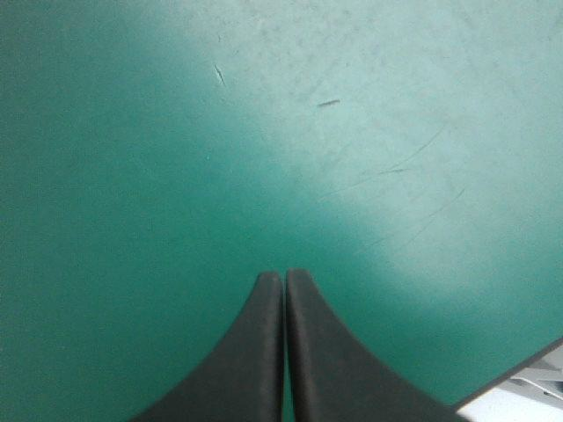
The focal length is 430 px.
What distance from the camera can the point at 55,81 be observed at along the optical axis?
0.638 feet

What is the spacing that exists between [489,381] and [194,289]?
11.9cm

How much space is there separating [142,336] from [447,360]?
12.3 centimetres

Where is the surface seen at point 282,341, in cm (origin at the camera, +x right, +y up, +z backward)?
(0.1, -3.3, -9.6)

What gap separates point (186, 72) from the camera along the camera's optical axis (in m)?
0.185

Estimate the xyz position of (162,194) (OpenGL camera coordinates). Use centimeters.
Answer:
(-4.9, -0.2, -18.6)

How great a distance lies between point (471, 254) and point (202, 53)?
13.4cm

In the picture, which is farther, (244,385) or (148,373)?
(148,373)

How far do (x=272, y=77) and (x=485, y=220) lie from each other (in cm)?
10.0

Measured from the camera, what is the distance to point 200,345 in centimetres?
18.1

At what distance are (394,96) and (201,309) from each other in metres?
0.117

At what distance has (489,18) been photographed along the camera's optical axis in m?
0.168

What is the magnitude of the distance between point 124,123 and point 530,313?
178 mm

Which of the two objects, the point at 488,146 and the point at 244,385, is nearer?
the point at 244,385

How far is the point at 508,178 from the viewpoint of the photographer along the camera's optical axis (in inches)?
6.48

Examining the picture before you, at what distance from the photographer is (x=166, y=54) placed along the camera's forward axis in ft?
0.611

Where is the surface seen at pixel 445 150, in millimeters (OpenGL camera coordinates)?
(65, 15, -169)

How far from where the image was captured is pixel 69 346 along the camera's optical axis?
192mm

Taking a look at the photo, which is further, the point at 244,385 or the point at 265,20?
the point at 265,20

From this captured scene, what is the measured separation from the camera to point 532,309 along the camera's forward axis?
0.162m

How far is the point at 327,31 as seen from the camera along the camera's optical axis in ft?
0.582
